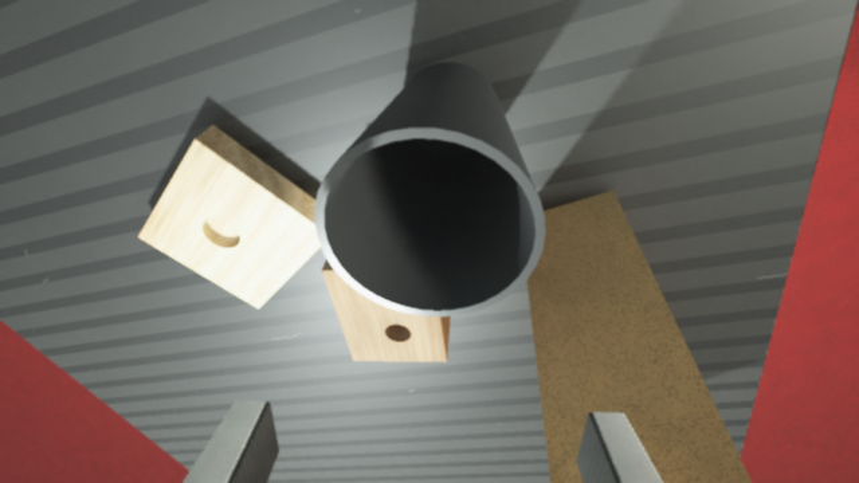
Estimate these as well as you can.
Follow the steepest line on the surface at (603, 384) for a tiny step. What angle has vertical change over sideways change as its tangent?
90°

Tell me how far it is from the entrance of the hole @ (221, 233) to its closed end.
0.006 metres

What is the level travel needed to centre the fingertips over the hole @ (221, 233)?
0.150 metres

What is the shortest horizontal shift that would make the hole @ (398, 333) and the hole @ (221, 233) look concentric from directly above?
0.121 metres

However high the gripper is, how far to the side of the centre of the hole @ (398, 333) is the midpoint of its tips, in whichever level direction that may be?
0.076 metres

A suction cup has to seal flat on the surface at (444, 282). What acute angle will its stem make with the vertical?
84°

